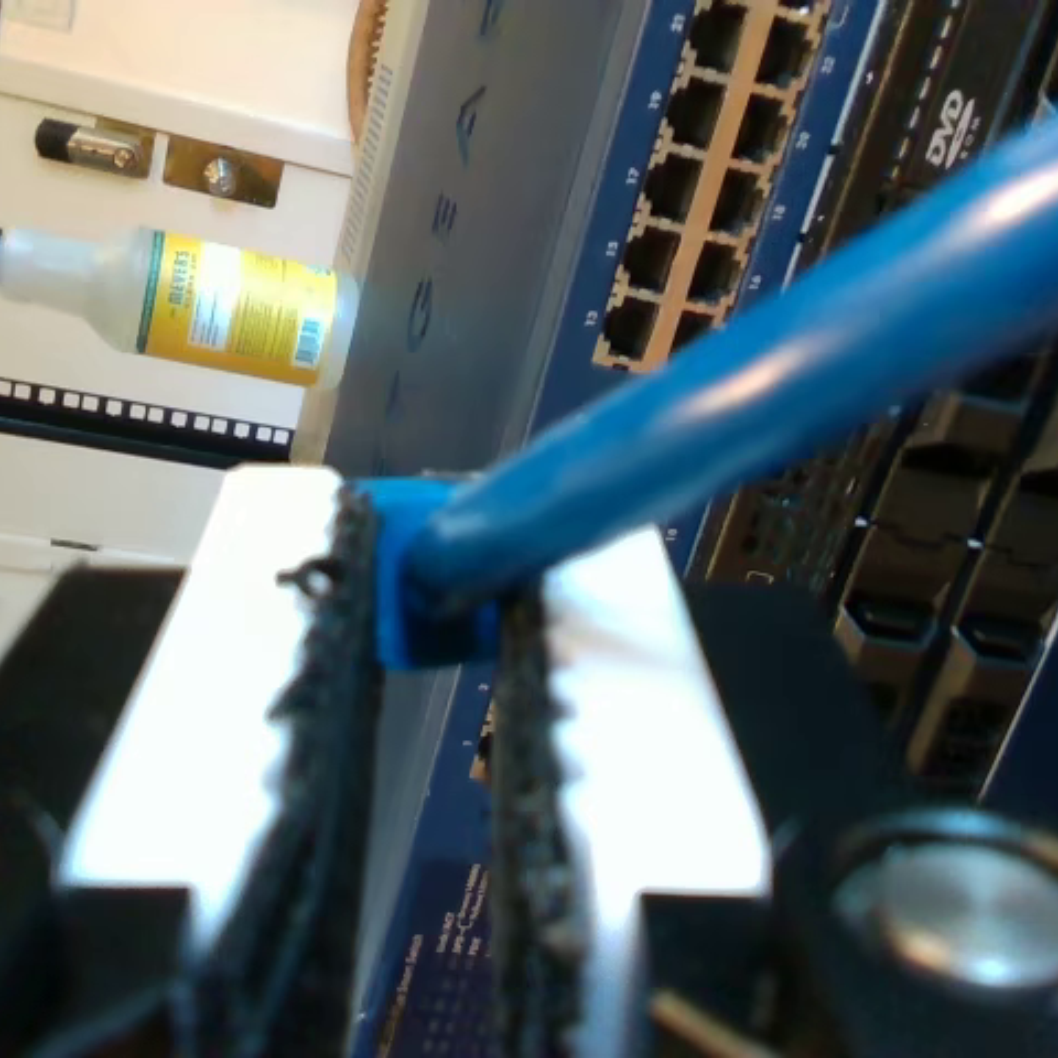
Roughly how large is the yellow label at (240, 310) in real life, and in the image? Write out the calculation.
True size ≈ 9.5 cm
Edges: (149, 292), (329, 328)
Size in pixels = √((329 − 149)² + (328 − 292)²) = 184 px
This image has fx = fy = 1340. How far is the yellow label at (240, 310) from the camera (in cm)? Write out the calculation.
Depth = focal length × true size ÷ size in pixels = 1340 × 9.5 ÷ 184 = 69.2 cm
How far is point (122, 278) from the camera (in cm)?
69.2
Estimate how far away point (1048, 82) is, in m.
0.258
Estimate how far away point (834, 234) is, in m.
0.267
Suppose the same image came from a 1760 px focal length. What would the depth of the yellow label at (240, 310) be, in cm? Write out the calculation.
Depth = focal length × true size ÷ size in pixels = 1760 × 9.5 ÷ 184 = 90.9 cm
